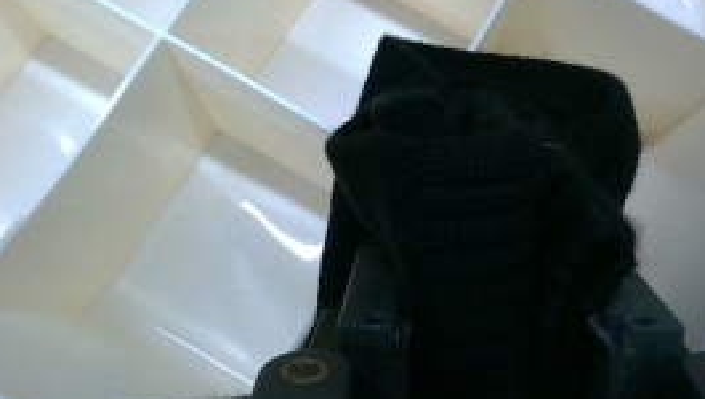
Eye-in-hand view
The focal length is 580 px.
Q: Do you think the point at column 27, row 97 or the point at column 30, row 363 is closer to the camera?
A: point at column 30, row 363
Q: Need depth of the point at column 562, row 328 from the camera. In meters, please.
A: 0.076
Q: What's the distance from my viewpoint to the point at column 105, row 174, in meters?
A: 0.131
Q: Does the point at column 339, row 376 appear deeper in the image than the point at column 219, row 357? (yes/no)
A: no
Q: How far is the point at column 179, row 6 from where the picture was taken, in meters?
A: 0.129
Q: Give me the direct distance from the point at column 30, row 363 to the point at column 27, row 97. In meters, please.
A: 0.099
